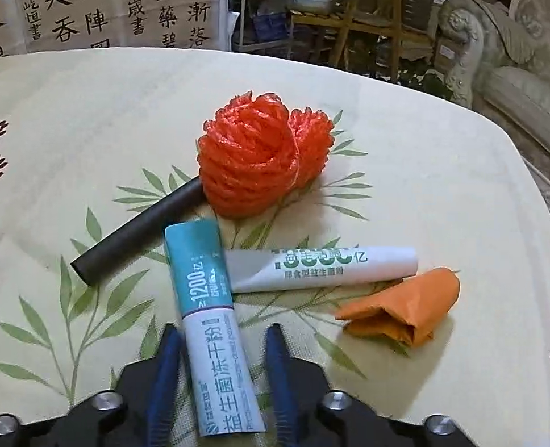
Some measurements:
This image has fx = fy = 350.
Prompt: Which one is farther, camera-wise: the spot at pixel (143,4) or the spot at pixel (479,422)?
Response: The spot at pixel (143,4)

Prompt: Camera-to-spot at pixel (297,87) range?
Response: 279 mm

Prompt: What is the depth value of the spot at pixel (354,140)?
Response: 230 mm

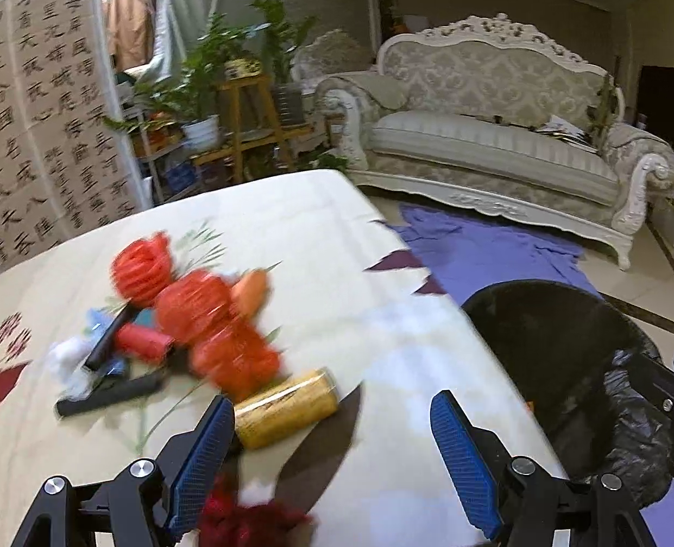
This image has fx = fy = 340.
Prompt: Which one is farther, camera-wise: the spot at pixel (422,62) or the spot at pixel (358,222)?
Response: The spot at pixel (422,62)

Prompt: Camera-to-spot at pixel (575,467) range?
Response: 247 mm

Prompt: What is the depth value of the spot at pixel (415,311)?
Response: 216 mm

